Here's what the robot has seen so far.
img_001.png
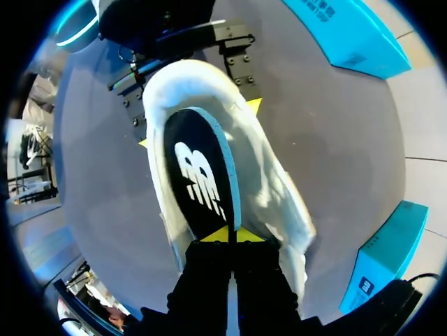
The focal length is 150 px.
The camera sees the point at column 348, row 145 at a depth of 19.1 cm.
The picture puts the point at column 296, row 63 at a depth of 17.1 cm.
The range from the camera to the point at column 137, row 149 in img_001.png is 16.4 cm.
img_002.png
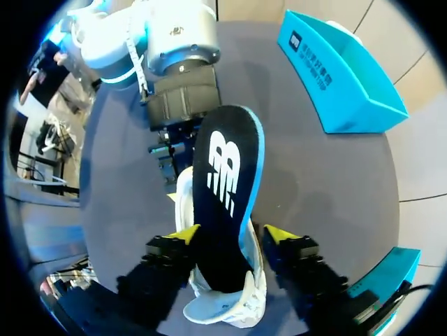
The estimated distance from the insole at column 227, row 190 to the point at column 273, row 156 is 17.8 cm.
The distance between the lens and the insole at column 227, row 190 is 10.3 cm.
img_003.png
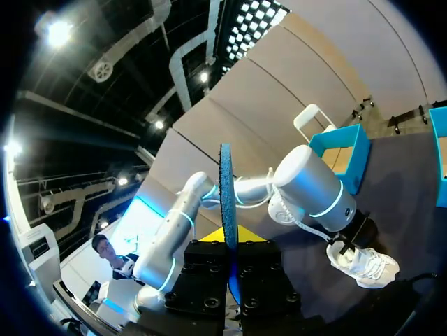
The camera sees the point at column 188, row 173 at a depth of 177.4 cm.
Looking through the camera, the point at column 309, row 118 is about 164.6 cm away.
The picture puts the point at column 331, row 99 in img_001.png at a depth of 18.1 cm.
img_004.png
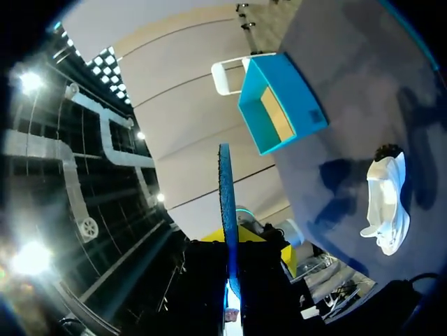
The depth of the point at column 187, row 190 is 167.4 cm.
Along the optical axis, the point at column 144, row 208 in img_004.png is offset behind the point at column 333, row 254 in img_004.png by 470.2 cm.
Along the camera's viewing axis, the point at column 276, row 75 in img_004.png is 37.0 cm out.
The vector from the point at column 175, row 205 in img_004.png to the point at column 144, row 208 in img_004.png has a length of 490.2 cm.
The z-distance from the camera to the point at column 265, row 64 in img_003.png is 160.6 cm.
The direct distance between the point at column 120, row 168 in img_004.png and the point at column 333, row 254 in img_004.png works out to 619.6 cm.
